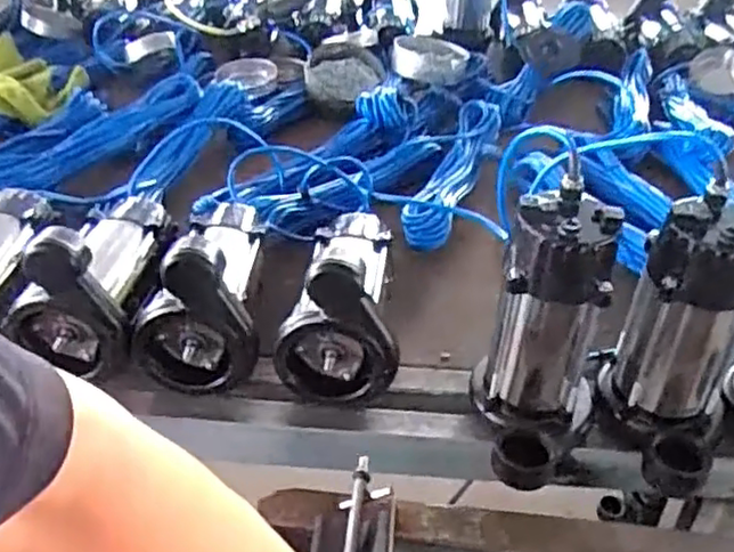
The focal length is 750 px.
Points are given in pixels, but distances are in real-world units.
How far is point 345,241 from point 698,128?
0.608m

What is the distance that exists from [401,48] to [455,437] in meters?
0.858

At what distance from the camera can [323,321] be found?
714 mm

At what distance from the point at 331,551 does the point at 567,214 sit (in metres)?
0.357

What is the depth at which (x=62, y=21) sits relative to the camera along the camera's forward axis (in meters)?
1.509

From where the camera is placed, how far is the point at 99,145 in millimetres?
1114

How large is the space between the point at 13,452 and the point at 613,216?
495 mm

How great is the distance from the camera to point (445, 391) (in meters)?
0.796

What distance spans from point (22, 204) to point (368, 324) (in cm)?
51.1

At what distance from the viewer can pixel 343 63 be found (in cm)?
137.1

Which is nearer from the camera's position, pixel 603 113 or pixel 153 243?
pixel 153 243

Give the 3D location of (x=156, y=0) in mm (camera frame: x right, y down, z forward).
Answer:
(-410, -536, 1456)

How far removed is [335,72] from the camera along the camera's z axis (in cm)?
137.7

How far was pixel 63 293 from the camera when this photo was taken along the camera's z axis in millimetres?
732

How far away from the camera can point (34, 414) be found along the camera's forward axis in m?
0.314

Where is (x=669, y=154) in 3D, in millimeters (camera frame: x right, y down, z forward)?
(464, -186, 1147)

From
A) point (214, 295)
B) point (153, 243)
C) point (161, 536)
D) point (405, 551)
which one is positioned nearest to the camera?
point (161, 536)

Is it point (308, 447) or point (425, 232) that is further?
point (425, 232)

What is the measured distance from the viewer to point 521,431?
71.7cm

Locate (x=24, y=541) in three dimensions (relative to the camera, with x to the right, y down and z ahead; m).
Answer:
(-0.155, 0.120, 0.339)

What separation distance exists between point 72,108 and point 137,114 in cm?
14.0

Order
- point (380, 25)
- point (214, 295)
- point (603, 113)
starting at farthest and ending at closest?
point (380, 25)
point (603, 113)
point (214, 295)
